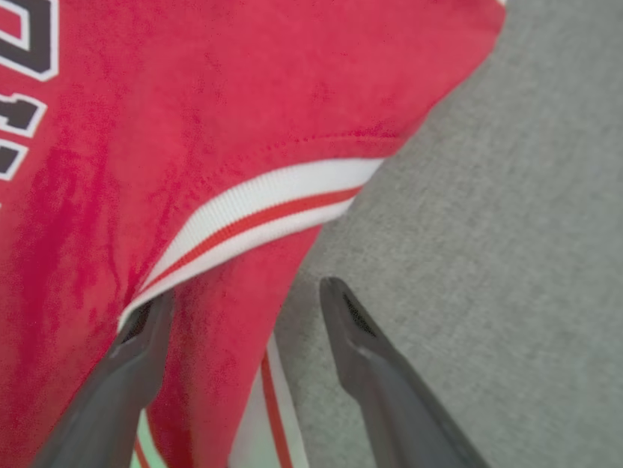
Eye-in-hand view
[request] As seen in the photo, which lies farther from the camera: the surface at (430, 244) or the surface at (618, 36)?
Options: the surface at (430, 244) | the surface at (618, 36)
[reply] the surface at (618, 36)
[request] As seen in the photo, which lies farther from the camera: the surface at (572, 301) or the surface at (311, 440)?
Options: the surface at (311, 440) | the surface at (572, 301)
[reply] the surface at (572, 301)
[request] What's the depth to the surface at (612, 406)?
Options: 144mm | 35mm | 90mm | 56mm
[reply] 144mm
[request] From the camera, how far is the surface at (512, 161)?
Options: 78mm | 38mm | 316mm | 157mm
[reply] 157mm
[request] Depth reading at the surface at (514, 127)?
Options: 160mm | 270mm | 456mm
[reply] 160mm
